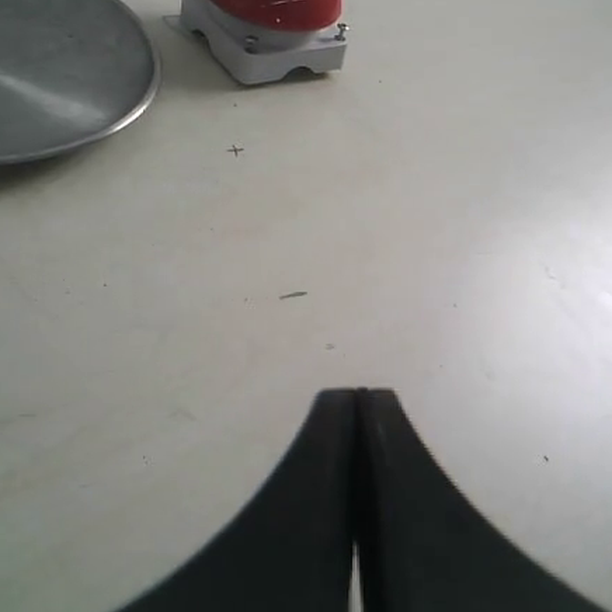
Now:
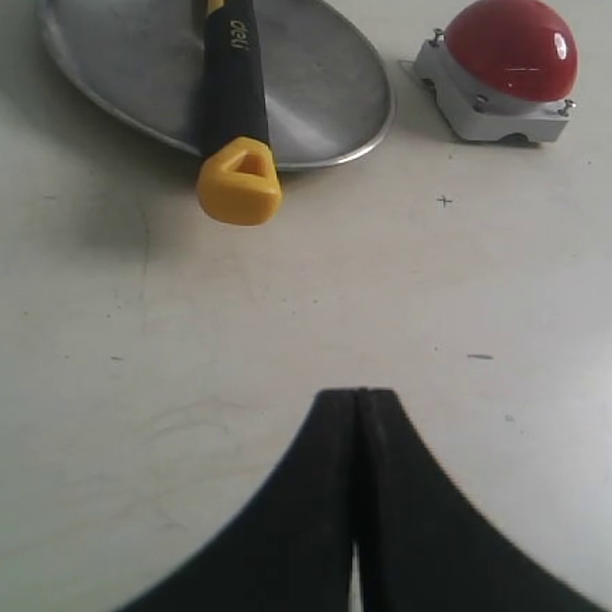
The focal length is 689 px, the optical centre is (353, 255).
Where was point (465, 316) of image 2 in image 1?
[271, 260]
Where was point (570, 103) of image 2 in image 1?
[343, 26]
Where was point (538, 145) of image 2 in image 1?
[324, 74]
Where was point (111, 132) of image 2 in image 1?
out of view
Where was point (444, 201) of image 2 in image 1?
[235, 151]
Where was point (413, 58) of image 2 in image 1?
[177, 11]
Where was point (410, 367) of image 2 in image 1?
[219, 324]
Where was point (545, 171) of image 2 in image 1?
[336, 99]
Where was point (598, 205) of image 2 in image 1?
[394, 121]
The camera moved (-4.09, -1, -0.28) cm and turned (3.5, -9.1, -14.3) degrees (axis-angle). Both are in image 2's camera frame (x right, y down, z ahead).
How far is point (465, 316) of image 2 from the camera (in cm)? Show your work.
Same point in image 1: (271, 260)
Lens distortion: small
Corrected for the turn = (271, 260) rotated by (-3.5, 9.1, 14.3) degrees = (376, 295)
Shift in x = 376 − 465 = -89 px
Pixels from centre = 376 − 353 = 23 px
Depth = (focal length × move right − pixels from centre × move ahead) / shift = (689 × (-4.09) − 23 × (-0.28)) / (-89) = (-2818.01 − (-6.44)) / (-89) = -2811.57 / (-89) = 31.6 cm
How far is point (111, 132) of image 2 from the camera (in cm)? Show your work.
Same point in image 1: out of view, so can't triangulate
Estimated depth ≈ 31.4 cm
